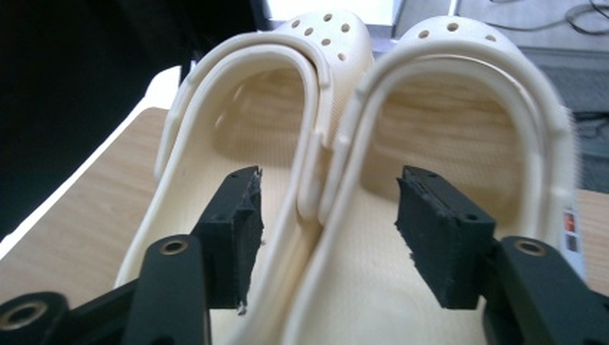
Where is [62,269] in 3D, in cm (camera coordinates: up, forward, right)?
(-12.8, 40.6, -31.6)

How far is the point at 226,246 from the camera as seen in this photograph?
7.5 centimetres

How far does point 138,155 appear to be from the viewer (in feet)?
1.672

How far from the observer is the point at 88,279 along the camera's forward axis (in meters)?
0.391

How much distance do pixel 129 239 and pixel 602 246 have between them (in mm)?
556

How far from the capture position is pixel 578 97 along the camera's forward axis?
1.329 meters

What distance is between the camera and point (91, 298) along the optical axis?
0.376 metres

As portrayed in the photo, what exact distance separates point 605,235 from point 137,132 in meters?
0.663

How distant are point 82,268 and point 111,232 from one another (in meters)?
0.054

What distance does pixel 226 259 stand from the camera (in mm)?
75

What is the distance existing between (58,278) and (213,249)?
0.454 meters

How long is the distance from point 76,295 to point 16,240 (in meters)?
0.155

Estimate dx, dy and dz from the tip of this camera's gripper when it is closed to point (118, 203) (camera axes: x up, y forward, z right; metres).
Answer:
(-0.040, 0.346, -0.283)

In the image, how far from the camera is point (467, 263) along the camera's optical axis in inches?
2.98

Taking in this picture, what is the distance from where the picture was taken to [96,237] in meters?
0.428

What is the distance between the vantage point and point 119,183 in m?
0.481

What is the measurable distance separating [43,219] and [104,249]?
0.132 metres

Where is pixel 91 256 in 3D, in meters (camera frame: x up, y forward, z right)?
(-0.112, 0.412, -0.283)

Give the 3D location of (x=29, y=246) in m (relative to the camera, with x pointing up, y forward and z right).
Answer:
(-0.104, 0.435, -0.385)
